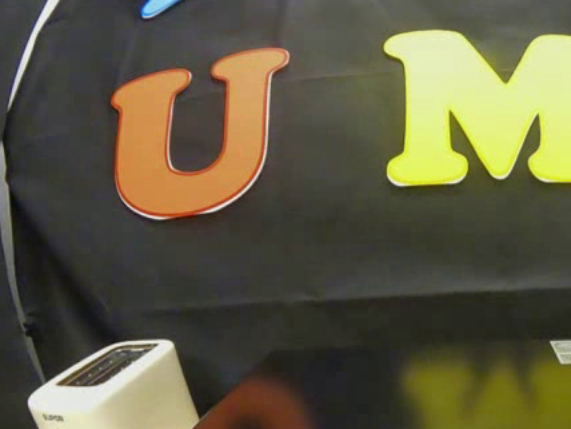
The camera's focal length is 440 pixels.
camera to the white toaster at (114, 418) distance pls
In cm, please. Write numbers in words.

thirty-four centimetres

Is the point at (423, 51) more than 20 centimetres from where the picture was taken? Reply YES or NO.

YES

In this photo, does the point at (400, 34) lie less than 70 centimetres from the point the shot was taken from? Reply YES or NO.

YES

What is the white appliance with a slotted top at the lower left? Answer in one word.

Toaster

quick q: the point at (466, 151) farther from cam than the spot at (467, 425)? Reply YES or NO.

YES

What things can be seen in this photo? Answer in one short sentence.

There is a white toaster, an orange letter U, a yellow letter M, part of a blue shape, a black backdrop, a dark shiny surface and a small white label.

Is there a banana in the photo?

No, there is no banana in view.

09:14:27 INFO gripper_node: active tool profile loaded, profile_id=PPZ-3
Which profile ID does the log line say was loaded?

PPZ-3

